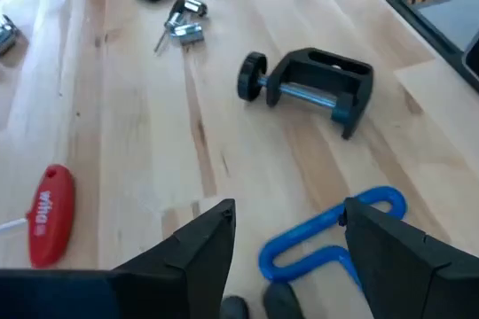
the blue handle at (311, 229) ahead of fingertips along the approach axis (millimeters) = 62
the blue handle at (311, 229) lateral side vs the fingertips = right
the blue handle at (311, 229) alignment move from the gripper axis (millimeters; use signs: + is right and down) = (18, 48)
